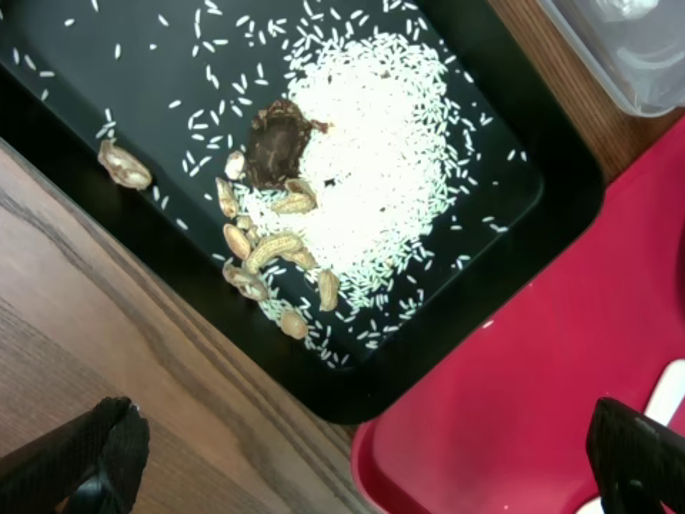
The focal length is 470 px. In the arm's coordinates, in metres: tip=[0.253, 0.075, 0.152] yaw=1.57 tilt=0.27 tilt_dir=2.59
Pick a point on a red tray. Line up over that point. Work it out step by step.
Red tray: pixel (473, 449)
Spot straight below the gripper: (322, 255)
Offset right in the image: about 0.095 m
Offset up in the image: about -0.132 m
Image right, in the arm's axes = (cos(yaw), sin(yaw)) = (cos(1.57), sin(1.57)) = (0.001, 1.000)
Image up, in the arm's axes = (-sin(yaw), cos(yaw)) = (-1.000, 0.001)
Move = offset right * image right + offset up * image up = 0.095 * (0.001, 1.000) + (-0.132) * (-1.000, 0.001) = (0.132, 0.095) m
Goal = tip + move = (0.253, 0.075) + (0.132, 0.095) = (0.385, 0.170) m
Distance to move = sqrt(0.132^2 + 0.095^2) = 0.163 m
Lined up to begin with (within 0.02 m)? 0.163 >= 0.02, so no
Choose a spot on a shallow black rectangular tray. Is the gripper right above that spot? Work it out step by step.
Shallow black rectangular tray: pixel (348, 393)
Spot straight below the gripper: (322, 255)
Offset right in the image: about 0.013 m
Offset up in the image: about -0.077 m
Image right, in the arm's axes = (cos(yaw), sin(yaw)) = (cos(1.57), sin(1.57)) = (0.001, 1.000)
Image up, in the arm's axes = (-sin(yaw), cos(yaw)) = (-1.000, 0.001)
Move = offset right * image right + offset up * image up = 0.013 * (0.001, 1.000) + (-0.077) * (-1.000, 0.001) = (0.077, 0.013) m
Goal = tip + move = (0.253, 0.075) + (0.077, 0.013) = (0.330, 0.088) m
Distance to move = sqrt(0.077^2 + 0.013^2) = 0.078 m
Lined up (within 0.02 m)? 0.078 >= 0.02, so no
